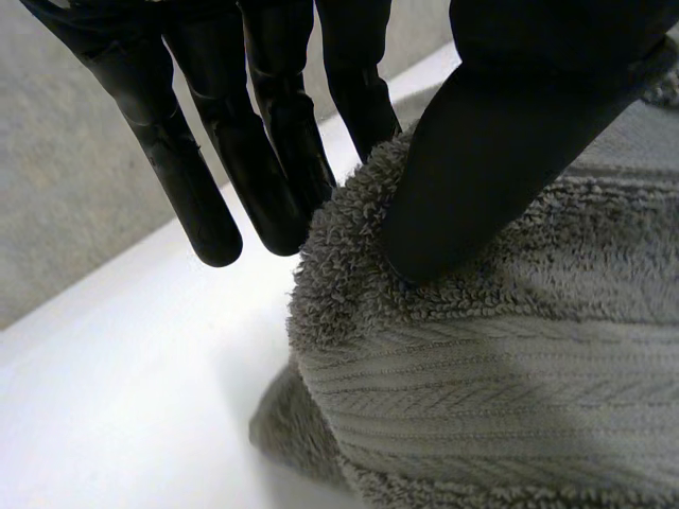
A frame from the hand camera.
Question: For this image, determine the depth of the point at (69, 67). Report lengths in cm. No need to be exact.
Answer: 54 centimeters

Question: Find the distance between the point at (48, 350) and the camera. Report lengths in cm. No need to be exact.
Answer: 44 centimeters

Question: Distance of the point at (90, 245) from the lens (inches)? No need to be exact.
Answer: 24 inches

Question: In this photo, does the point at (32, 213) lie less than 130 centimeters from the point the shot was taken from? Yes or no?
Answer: Yes

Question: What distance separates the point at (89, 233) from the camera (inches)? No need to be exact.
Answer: 24 inches

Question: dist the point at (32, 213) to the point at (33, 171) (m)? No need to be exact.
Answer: 0.06 meters

